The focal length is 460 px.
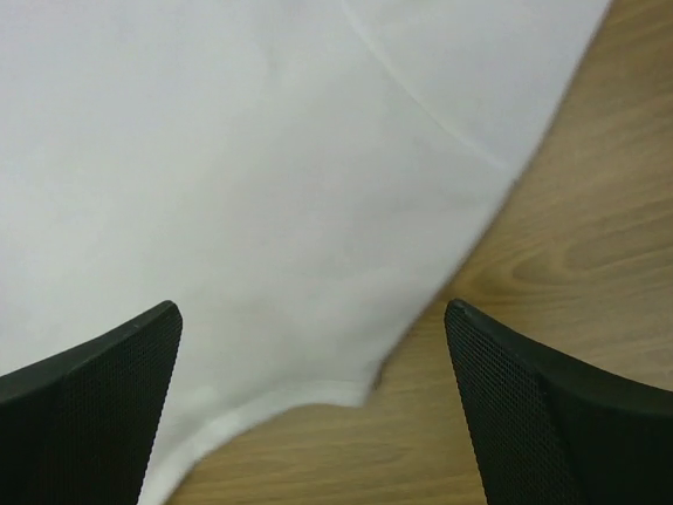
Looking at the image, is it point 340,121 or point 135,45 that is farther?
point 135,45

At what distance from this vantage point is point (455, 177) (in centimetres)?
23.2

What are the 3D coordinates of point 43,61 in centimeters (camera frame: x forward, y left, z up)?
(32.3, 21.1, 13.7)

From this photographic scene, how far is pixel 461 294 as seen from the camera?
233 millimetres

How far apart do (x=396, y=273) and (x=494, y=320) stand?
12.0 cm

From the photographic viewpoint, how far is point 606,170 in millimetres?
210

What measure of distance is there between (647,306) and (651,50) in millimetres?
113

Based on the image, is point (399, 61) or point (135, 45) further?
point (135, 45)

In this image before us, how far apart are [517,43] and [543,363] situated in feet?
0.604

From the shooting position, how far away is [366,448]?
0.823 feet

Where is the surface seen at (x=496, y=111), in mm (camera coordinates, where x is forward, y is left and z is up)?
(225, -78, 69)

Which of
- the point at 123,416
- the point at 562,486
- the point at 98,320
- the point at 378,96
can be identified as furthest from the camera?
the point at 98,320

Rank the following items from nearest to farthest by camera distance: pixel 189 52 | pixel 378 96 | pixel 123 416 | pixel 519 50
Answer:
pixel 123 416 → pixel 519 50 → pixel 378 96 → pixel 189 52

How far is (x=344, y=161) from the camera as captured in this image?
0.823 ft

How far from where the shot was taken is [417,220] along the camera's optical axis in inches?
9.41

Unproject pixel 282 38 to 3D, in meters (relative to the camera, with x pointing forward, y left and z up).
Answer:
(0.261, 0.031, 0.123)

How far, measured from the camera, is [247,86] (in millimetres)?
269

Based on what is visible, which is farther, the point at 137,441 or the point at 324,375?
the point at 324,375

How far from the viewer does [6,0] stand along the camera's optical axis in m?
0.334

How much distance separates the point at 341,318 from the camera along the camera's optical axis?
0.832ft

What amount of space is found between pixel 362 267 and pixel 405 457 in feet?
0.339

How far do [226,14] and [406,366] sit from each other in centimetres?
23.0

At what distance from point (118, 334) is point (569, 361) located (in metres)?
0.104
